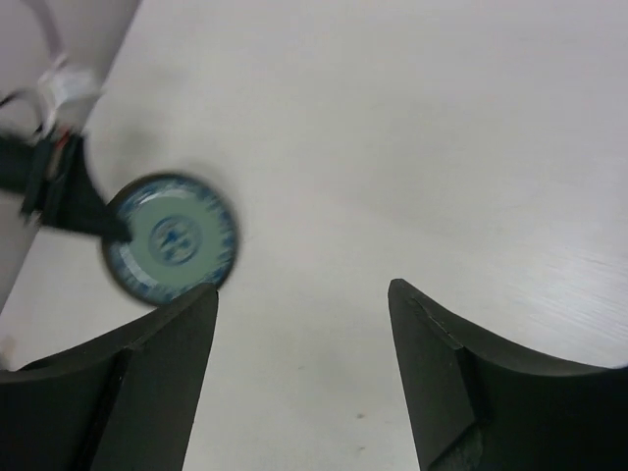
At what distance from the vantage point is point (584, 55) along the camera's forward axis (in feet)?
1.089

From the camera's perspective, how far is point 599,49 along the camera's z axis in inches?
12.94

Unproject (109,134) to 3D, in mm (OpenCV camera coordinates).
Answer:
(-290, -145, 539)

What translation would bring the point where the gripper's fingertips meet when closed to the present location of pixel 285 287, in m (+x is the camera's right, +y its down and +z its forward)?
(-0.026, 0.030, 0.246)

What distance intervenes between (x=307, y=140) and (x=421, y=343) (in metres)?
0.344

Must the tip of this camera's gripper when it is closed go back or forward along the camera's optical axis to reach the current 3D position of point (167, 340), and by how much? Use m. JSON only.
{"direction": "back", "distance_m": 0.049}

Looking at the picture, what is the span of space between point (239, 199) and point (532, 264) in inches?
11.65

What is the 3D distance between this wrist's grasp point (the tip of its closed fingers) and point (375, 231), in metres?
0.232

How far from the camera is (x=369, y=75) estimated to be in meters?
0.406

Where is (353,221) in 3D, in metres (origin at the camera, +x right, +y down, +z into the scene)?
(0.037, -0.017, 0.381)

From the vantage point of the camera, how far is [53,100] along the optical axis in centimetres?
37.2

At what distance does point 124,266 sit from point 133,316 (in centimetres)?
6.2

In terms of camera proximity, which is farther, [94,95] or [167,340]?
[94,95]

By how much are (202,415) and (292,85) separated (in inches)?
14.63

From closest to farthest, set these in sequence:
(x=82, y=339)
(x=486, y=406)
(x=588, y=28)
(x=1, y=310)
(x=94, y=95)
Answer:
1. (x=486, y=406)
2. (x=588, y=28)
3. (x=94, y=95)
4. (x=82, y=339)
5. (x=1, y=310)

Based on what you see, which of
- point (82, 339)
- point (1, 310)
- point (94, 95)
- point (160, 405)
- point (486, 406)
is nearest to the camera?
point (486, 406)

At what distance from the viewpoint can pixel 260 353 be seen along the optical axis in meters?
0.391

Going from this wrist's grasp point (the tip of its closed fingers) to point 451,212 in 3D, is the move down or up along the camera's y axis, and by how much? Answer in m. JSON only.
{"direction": "up", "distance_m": 0.042}

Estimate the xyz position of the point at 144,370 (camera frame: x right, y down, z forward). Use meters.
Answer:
(-0.039, 0.030, 0.087)

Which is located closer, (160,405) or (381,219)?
(160,405)

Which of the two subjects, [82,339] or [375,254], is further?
[82,339]

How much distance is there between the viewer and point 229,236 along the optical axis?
42.9 cm

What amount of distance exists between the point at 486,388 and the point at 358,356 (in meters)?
0.302

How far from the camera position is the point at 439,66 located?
379 mm

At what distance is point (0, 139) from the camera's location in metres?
0.354

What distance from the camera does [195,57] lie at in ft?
1.659

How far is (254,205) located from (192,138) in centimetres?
13.3
